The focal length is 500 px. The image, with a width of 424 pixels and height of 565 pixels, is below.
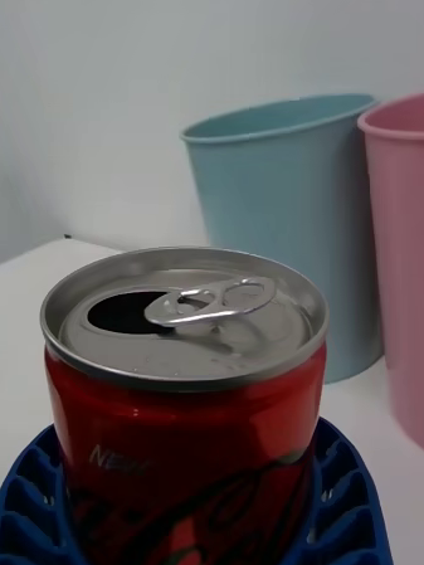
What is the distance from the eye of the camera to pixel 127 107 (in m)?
0.658

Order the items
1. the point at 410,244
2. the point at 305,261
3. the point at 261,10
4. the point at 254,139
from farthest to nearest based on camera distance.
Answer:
the point at 261,10 → the point at 305,261 → the point at 254,139 → the point at 410,244

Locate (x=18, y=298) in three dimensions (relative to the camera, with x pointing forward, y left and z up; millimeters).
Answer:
(713, 284, -24)

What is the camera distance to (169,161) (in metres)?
0.651

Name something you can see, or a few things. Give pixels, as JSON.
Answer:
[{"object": "red aluminum can", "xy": [184, 444]}]

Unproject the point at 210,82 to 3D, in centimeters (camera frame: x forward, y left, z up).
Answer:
(54.5, 0.1, 22.5)

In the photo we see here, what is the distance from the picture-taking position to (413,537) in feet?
0.975

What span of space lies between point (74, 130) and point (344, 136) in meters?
0.541

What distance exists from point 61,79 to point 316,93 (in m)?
0.449

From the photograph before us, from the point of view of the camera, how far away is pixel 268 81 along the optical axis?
0.495 metres

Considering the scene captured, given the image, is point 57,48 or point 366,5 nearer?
point 366,5

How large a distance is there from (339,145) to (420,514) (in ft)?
0.794

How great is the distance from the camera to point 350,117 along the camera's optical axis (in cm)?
34.3

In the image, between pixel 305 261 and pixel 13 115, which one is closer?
pixel 305 261

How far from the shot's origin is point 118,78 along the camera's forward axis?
0.646m

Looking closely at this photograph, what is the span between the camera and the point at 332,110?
45.2 cm

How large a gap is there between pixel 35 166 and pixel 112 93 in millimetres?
315

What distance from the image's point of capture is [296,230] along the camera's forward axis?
0.375m
